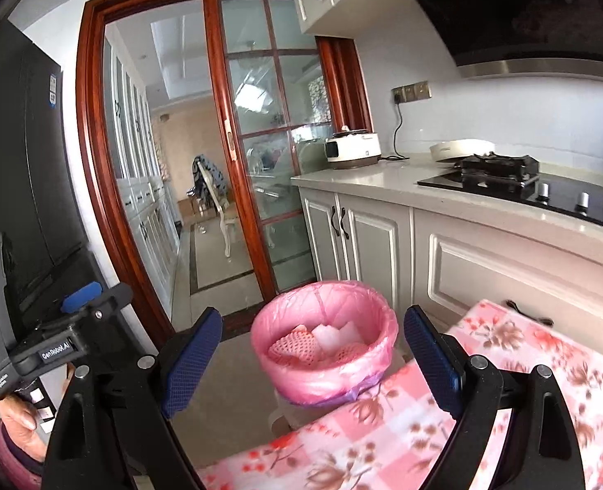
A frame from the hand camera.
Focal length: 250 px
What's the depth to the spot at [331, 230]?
The distance between the lens and the spot at [331, 230] is 1.101 meters.

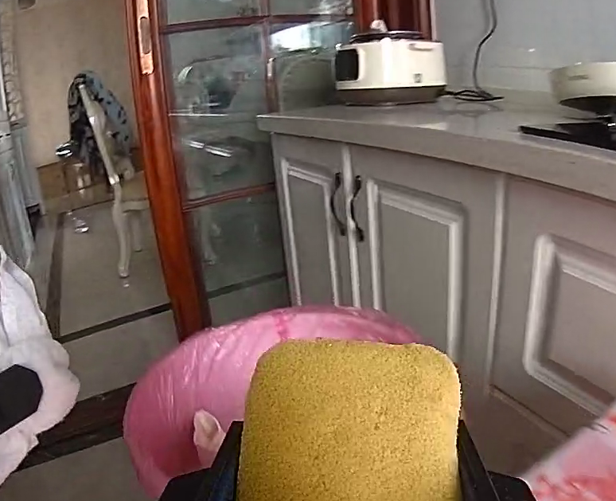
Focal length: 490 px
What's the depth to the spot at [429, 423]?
The distance between the lens and the spot at [429, 423] is 0.100 meters.

